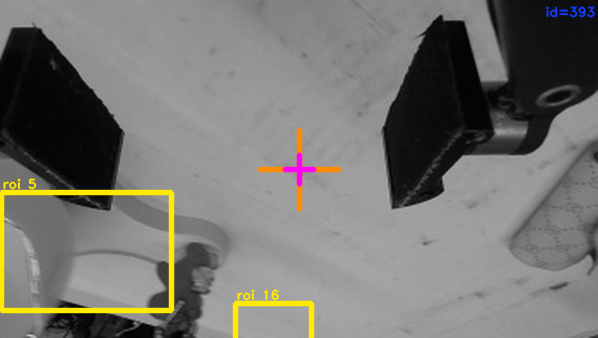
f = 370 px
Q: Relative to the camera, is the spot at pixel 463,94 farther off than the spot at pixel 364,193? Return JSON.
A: {"answer": false}
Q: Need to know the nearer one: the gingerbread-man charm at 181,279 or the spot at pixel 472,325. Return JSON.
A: {"answer": "gingerbread-man charm at 181,279"}
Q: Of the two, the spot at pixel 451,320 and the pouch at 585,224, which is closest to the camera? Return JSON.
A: {"answer": "pouch at 585,224"}
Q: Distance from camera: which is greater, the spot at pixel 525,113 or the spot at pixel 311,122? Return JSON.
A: {"answer": "spot at pixel 311,122"}
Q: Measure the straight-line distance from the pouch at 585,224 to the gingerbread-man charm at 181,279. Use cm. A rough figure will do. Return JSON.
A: {"answer_cm": 27}
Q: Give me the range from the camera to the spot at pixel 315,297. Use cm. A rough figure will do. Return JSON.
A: {"answer_cm": 36}
